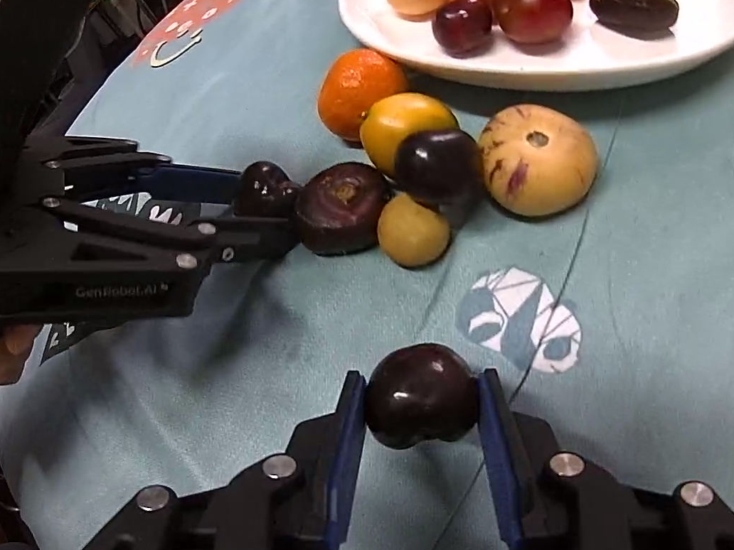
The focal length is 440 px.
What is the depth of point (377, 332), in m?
0.16
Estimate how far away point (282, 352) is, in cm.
16.7
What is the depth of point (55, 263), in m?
0.09
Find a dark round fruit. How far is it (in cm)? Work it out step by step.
Position in the image: (420, 391)
Edges: (412, 346), (427, 439)
Size in pixels = √((427 - 412)² + (439 - 346)²) = 94 px
Physical size ≈ 2.6 cm
Distance from the camera = focal length × physical size / size in pixels = 440 × 2.6 / 94 = 12.2 cm
